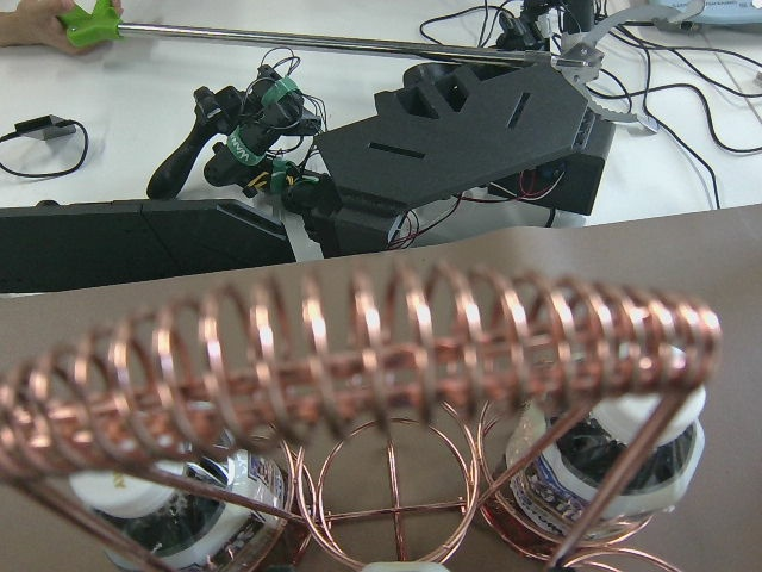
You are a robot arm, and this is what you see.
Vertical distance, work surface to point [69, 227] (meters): 0.030
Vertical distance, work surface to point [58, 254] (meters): 0.000
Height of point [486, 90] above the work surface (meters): 0.019
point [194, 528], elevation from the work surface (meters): 0.171
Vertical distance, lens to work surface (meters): 0.377
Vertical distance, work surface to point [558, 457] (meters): 0.174
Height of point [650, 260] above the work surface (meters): 0.000
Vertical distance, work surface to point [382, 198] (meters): 0.026
